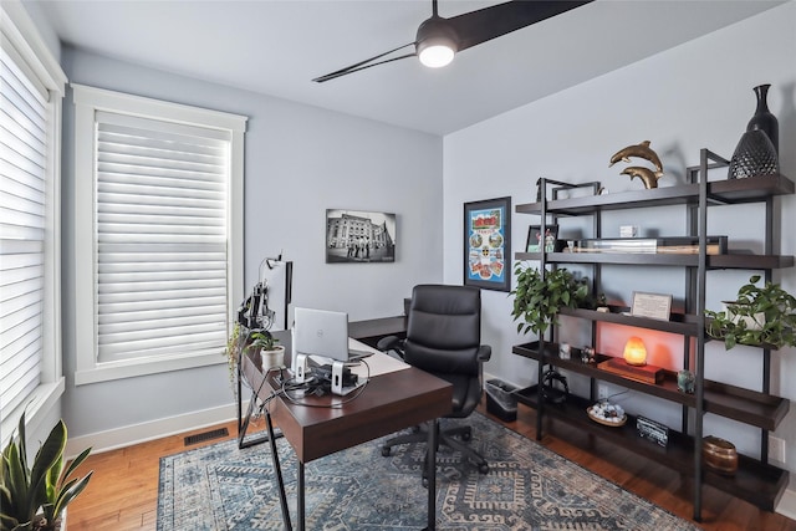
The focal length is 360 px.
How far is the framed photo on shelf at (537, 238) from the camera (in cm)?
285.7
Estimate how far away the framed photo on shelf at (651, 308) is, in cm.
215.8
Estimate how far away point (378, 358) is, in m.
1.94
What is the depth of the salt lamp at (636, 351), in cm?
232.6
